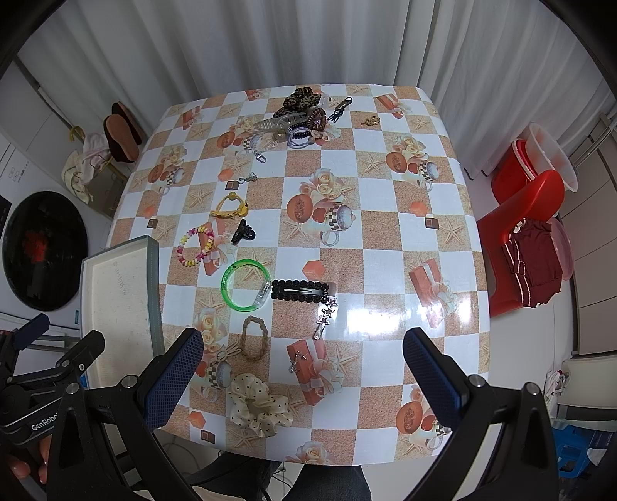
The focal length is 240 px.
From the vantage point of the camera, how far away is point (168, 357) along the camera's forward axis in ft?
0.263

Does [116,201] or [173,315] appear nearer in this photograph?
[173,315]

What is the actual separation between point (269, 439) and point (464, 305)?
1.141ft

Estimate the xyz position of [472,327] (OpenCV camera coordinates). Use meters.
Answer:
(0.257, 0.097, 0.282)

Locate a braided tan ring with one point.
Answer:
[255,337]

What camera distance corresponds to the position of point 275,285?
13.15 inches

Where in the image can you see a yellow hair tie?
(230, 206)

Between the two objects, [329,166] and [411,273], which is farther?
[329,166]

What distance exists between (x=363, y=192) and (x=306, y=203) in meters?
0.095

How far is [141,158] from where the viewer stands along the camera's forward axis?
45.1 centimetres

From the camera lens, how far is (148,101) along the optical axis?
60.1 centimetres

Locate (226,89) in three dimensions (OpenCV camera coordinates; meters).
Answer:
(-0.263, -0.603, 0.630)

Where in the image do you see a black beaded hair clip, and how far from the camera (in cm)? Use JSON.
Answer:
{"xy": [301, 290], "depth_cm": 33.0}

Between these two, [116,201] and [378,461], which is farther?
[116,201]

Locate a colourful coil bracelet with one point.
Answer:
[195,247]

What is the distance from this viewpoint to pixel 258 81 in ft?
2.067

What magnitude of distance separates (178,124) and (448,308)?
0.707 meters

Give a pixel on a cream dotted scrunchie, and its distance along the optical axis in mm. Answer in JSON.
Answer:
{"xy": [258, 409], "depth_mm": 263}

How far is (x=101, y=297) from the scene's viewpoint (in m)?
0.347

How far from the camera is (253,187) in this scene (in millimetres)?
391

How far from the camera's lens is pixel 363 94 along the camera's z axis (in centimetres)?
45.1

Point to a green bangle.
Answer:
(228, 293)

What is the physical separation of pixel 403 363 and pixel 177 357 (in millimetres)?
299
